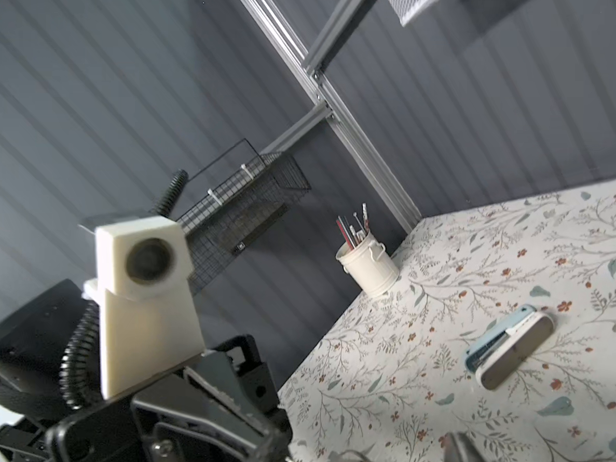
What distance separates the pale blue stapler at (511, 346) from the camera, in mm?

That's 346 millimeters.

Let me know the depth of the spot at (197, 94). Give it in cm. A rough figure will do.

I'd estimate 83 centimeters.

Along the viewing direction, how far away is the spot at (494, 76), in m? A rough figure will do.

0.55 meters or so.

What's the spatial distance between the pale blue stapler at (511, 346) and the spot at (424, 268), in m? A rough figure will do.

Straight line: 0.35 meters.

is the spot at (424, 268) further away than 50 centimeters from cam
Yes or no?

yes

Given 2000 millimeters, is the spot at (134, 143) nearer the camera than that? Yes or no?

yes

